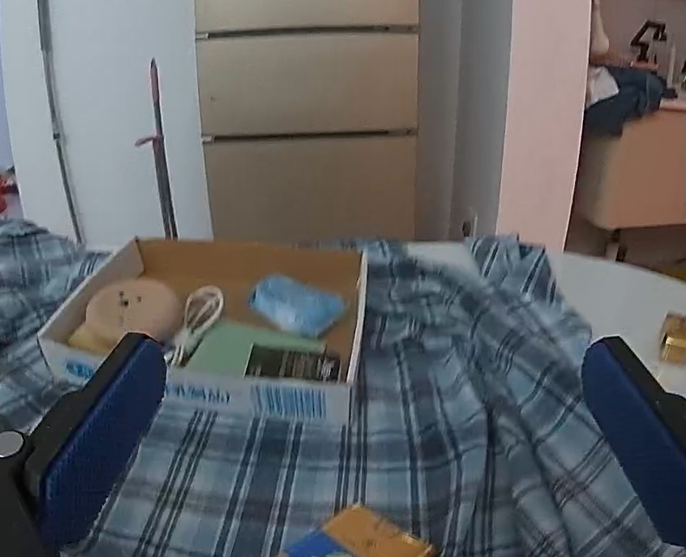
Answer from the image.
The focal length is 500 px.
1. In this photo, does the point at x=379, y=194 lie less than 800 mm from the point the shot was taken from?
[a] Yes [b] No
b
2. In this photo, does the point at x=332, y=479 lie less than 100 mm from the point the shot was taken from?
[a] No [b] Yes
a
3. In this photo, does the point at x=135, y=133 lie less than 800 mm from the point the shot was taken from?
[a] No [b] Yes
a
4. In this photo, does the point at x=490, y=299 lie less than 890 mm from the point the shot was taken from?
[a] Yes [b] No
a
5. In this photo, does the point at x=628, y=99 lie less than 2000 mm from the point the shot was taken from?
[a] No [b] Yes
b
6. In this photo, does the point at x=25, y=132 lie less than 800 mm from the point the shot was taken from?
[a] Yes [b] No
b
